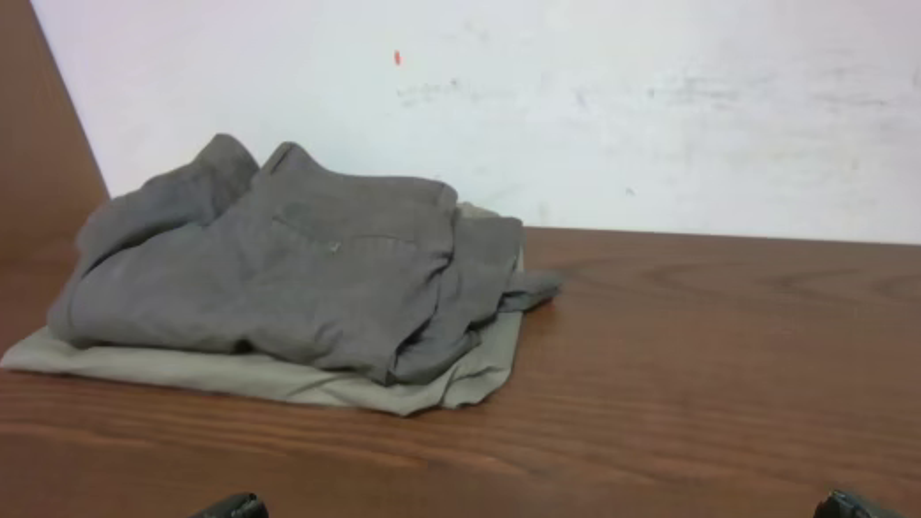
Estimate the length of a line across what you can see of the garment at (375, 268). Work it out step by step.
True size ≈ 34.4 cm
Opposite edges: (79, 232), (555, 290)
Apparent size = √((555 - 79)² + (290 - 232)²) = 480 px
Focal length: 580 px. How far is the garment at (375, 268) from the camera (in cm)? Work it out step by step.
Depth = focal length · true size / apparent size = 580 · 34.4 / 480 = 41.6 cm
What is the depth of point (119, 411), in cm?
35.9
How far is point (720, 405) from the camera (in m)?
0.37
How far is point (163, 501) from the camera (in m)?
0.30
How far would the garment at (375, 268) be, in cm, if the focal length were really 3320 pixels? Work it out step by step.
Depth = focal length · true size / apparent size = 3320 · 34.4 / 480 = 237.9 cm
